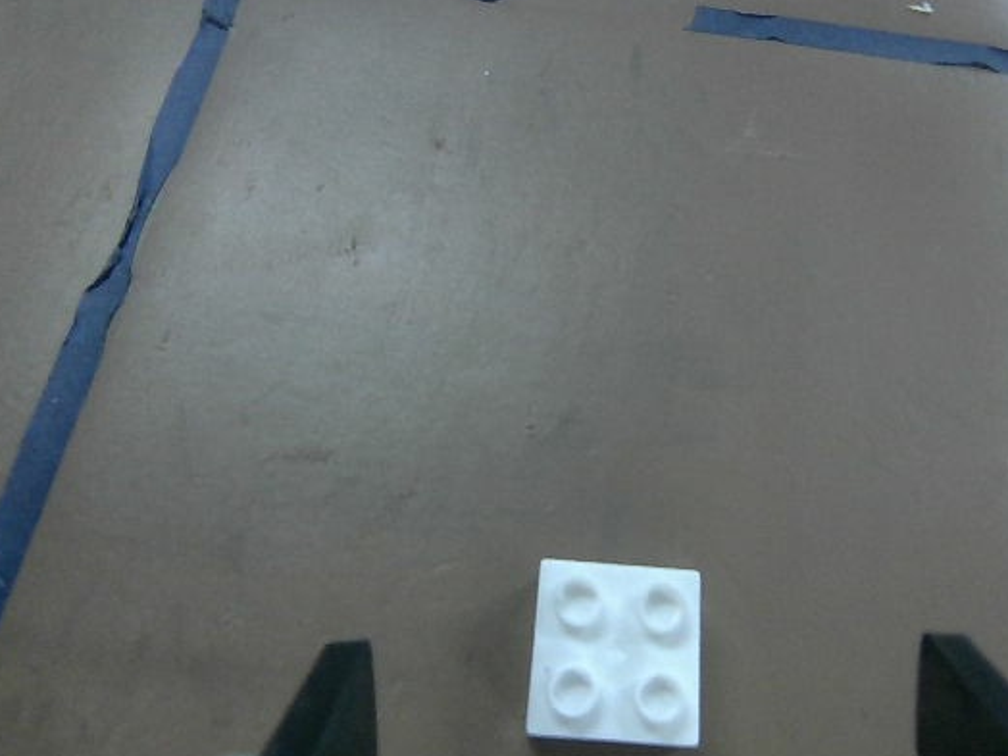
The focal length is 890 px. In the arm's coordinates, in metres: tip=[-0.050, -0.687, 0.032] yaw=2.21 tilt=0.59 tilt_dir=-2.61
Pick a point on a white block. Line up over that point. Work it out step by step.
White block: at (616, 628)
Going straight down, the gripper lands at: (636, 665)
Error right in the picture ~ -0.004 m
Error up in the picture ~ 0.007 m
Picture right, in the arm's axes = (cos(yaw), sin(yaw)) = (cos(2.21), sin(2.21)) = (-0.597, 0.803)
Picture up, in the arm's axes = (-sin(yaw), cos(yaw)) = (-0.803, -0.597)
Move = error right * picture right + error up * picture up = -0.004 * (-0.597, 0.803) + 0.007 * (-0.803, -0.597) = (-0.003, -0.007) m
New position = tip + move = (-0.050, -0.687) + (-0.003, -0.007) = (-0.053, -0.694) m
Length of the move = sqrt((-0.003)**2 + (-0.007)**2) = 0.008 m
Lined up to begin with (within 0.02 m)? 0.008 < 0.02, so yes
